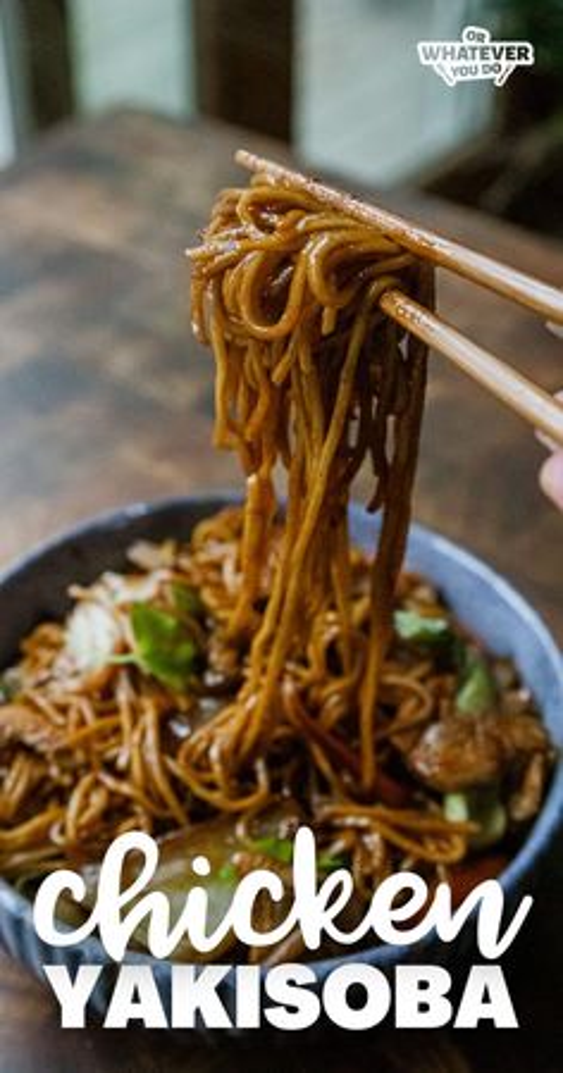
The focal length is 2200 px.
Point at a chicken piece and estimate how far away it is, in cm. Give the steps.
Position in the image: (473, 749)
Edges: (409, 766), (545, 730)
Size in the image = √((545 - 409)² + (766 - 730)²) = 141 px
True size ≈ 3.8 cm
Depth = focal length × true size / size in the image = 2200 × 3.8 / 141 = 59.3 cm
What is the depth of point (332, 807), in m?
0.598
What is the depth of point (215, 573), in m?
0.645
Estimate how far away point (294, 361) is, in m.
0.549
